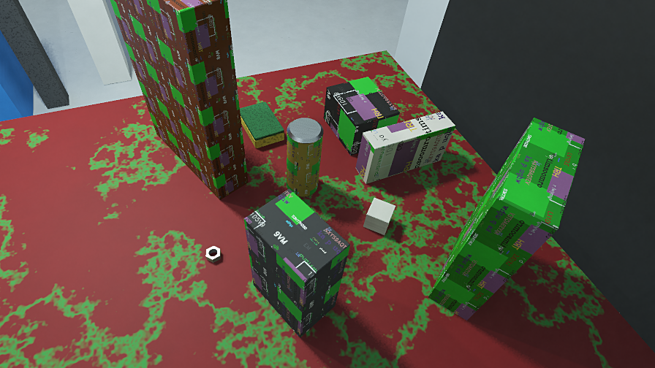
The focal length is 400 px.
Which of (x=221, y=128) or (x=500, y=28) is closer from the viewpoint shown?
(x=221, y=128)

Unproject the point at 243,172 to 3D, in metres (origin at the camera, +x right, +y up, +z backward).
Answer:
(-0.136, 0.018, -0.641)

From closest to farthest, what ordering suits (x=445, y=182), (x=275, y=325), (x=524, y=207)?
1. (x=524, y=207)
2. (x=275, y=325)
3. (x=445, y=182)

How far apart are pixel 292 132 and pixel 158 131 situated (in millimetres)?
284

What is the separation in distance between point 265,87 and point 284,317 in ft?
1.623

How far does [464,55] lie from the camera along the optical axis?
94.2 centimetres

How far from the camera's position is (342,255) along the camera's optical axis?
1.380ft

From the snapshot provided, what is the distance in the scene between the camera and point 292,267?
1.290ft

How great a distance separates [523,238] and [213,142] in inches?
15.76

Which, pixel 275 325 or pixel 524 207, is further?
pixel 275 325

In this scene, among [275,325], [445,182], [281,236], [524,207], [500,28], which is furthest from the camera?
[500,28]

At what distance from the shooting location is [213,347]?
19.64 inches

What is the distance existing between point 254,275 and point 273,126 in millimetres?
302

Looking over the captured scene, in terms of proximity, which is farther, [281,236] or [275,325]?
[275,325]

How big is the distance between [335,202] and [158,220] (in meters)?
0.279

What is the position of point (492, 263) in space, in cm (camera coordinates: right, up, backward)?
(18.6, -9.0, -44.5)

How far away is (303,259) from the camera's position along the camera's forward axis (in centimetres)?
40.0

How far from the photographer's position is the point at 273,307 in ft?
1.749

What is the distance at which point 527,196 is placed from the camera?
0.385m

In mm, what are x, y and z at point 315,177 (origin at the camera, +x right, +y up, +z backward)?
(-19, 11, -628)

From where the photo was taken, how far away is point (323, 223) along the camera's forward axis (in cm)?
43.0

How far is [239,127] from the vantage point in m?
0.566

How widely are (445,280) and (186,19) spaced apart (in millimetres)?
433
